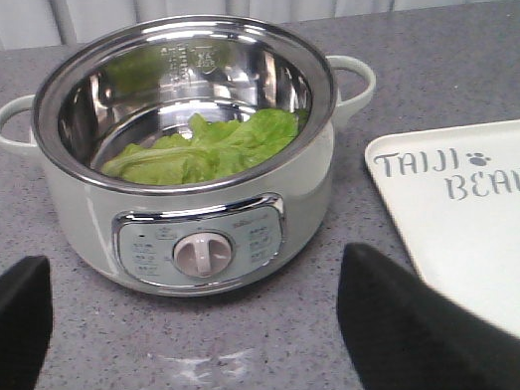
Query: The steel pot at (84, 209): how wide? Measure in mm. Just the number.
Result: 252
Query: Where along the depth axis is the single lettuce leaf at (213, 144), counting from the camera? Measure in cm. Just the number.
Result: 42.4
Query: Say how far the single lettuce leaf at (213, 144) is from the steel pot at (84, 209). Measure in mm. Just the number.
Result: 134
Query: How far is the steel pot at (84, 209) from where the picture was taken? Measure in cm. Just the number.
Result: 33.9
